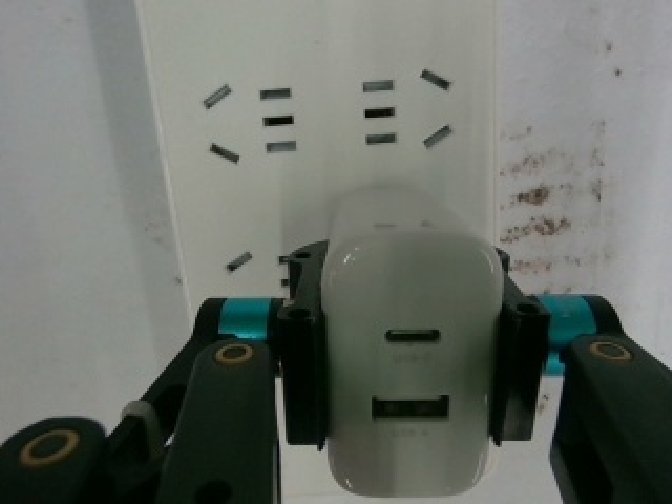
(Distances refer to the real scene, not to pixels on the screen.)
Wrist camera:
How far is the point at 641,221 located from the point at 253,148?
5.1 inches.

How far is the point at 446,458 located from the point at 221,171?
3.3 inches.

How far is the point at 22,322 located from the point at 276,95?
4.7 inches.

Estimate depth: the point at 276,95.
4.4 inches.

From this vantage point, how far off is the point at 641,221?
5.9 inches.

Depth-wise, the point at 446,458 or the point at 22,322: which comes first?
The point at 446,458.

